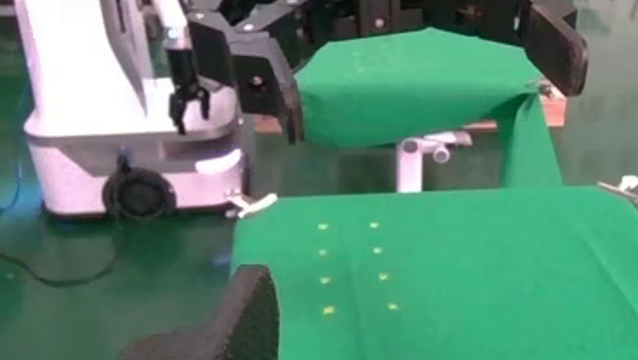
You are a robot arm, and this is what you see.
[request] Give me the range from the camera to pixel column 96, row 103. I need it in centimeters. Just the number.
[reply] 219.9
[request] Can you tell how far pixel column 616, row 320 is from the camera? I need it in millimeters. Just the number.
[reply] 798
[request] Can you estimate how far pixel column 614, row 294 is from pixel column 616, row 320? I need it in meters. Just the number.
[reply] 0.049
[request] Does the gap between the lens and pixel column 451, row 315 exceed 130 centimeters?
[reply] no
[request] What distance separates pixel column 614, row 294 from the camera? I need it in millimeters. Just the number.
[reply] 839
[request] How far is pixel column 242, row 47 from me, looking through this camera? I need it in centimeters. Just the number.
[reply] 26.5
